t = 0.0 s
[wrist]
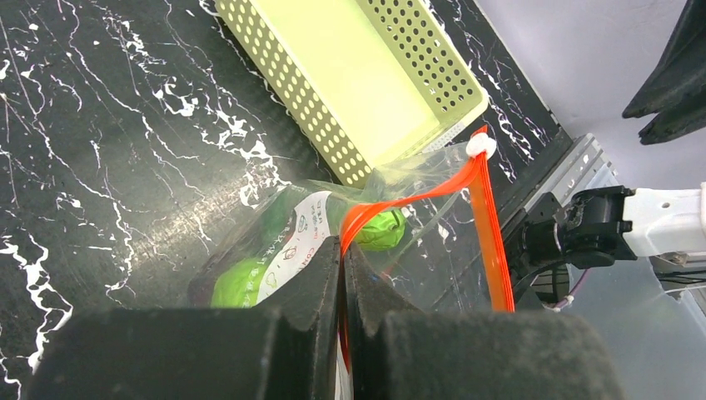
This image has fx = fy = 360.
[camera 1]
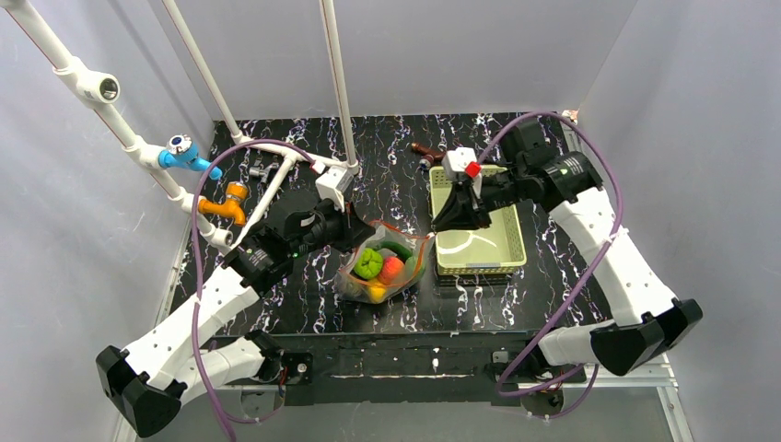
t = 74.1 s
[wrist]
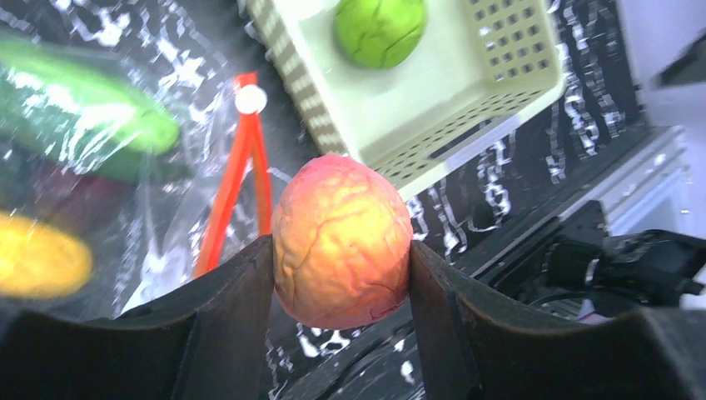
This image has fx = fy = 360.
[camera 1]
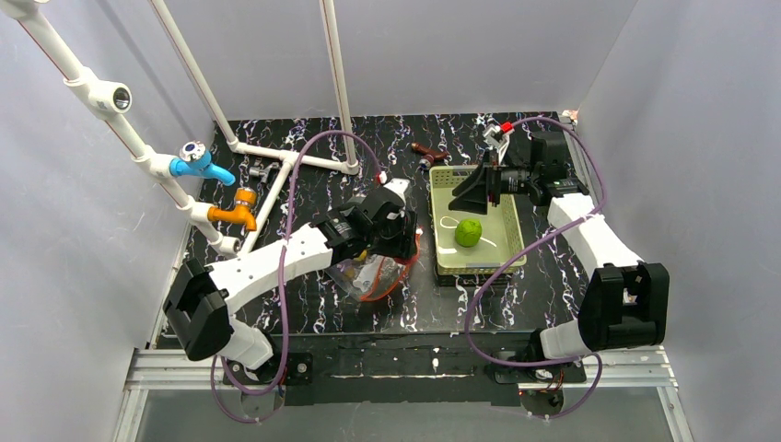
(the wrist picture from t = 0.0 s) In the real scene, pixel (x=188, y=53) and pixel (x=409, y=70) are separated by 286 millimeters, point to point.
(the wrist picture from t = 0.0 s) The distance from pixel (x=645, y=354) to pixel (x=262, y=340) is 800 millimeters.
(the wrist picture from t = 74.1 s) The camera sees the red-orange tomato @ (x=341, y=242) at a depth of 120 millimeters.
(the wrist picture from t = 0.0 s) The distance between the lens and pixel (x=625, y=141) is 639 millimeters.
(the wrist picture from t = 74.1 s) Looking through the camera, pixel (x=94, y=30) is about 240 millimeters away.
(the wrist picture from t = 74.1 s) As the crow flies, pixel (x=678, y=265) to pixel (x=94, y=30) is 498 millimeters.
